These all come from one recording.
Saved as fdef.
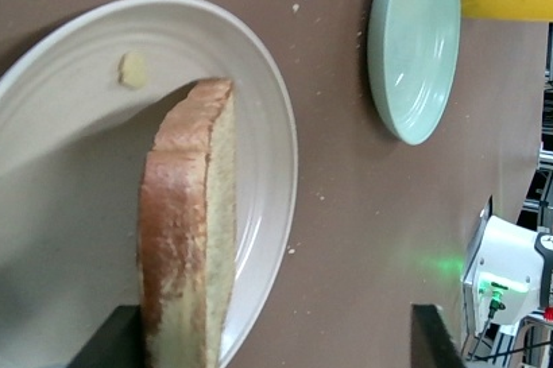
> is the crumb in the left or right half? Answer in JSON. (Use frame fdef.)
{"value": "left"}
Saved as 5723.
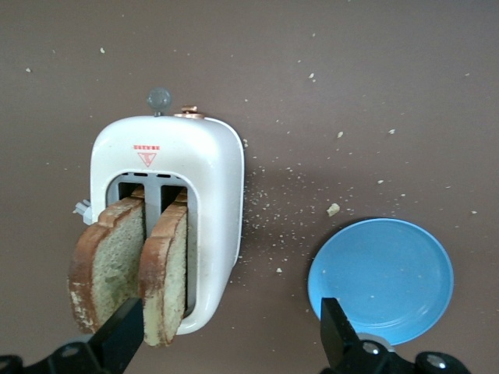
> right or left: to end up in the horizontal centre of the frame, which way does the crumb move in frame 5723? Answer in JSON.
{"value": "left"}
